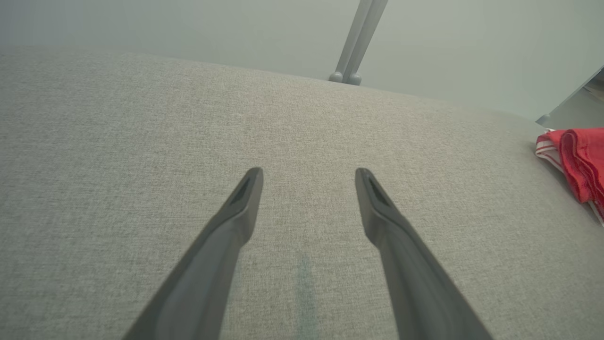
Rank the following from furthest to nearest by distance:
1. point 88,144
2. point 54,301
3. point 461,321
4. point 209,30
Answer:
point 209,30
point 88,144
point 54,301
point 461,321

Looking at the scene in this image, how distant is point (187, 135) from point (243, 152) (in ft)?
0.167

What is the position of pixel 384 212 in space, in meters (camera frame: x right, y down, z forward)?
(0.030, 0.017, 0.084)

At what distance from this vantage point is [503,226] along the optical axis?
22.1cm

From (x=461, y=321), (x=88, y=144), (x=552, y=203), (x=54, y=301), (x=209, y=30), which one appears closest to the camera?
(x=461, y=321)

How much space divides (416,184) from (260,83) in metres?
0.209

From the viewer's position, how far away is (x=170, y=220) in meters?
0.150

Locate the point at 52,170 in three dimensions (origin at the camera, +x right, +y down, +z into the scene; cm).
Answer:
(-17.3, 0.4, 15.1)

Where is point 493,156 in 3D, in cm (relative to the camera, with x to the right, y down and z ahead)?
(25.7, -1.1, 30.3)

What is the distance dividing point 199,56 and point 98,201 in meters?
0.458

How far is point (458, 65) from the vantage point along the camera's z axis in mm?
617

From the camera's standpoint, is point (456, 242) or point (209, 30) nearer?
point (456, 242)

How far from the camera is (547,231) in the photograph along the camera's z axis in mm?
234

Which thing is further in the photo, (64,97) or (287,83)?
(287,83)

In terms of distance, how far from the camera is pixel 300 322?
0.133m

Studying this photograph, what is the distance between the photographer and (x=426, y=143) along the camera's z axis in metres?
0.278

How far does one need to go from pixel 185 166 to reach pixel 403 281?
0.168 metres

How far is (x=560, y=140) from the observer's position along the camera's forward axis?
302mm

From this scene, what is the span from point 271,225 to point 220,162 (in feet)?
0.224

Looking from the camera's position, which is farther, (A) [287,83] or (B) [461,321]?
(A) [287,83]

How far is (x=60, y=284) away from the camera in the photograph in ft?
0.375

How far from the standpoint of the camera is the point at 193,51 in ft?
1.626

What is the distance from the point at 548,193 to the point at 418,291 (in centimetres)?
35.7
